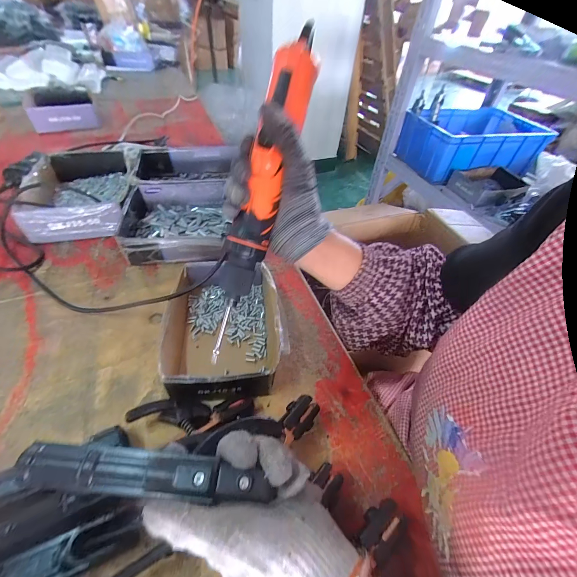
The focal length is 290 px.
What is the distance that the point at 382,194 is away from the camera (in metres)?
1.57

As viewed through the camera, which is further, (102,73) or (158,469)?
(102,73)

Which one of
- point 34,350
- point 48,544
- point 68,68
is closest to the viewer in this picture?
point 48,544

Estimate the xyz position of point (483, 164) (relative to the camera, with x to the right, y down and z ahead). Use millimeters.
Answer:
(815, -518, 1192)

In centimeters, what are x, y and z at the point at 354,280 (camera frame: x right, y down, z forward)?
(7.1, -0.8, 30.6)

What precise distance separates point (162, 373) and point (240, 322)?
134 mm

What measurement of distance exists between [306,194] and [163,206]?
1.530 feet

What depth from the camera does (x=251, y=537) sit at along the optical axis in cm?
17.9

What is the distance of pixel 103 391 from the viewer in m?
0.35

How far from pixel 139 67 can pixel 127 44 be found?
307 millimetres

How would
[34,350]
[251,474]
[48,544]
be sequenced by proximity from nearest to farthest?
[251,474] → [48,544] → [34,350]

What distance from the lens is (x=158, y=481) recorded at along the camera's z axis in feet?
0.72

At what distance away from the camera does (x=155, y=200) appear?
23.62 inches

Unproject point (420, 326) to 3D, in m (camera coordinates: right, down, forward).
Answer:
(0.152, 0.044, 0.330)

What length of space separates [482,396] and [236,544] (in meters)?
0.20

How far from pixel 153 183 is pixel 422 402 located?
603 millimetres

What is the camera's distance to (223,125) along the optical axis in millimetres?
2527

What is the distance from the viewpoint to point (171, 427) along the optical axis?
32.6 centimetres

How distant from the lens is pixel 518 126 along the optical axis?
4.171 feet

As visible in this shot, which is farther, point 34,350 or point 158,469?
point 34,350

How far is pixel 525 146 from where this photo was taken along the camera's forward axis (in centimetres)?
118.6

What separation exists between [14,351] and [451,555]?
529mm

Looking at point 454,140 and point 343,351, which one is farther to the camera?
point 454,140
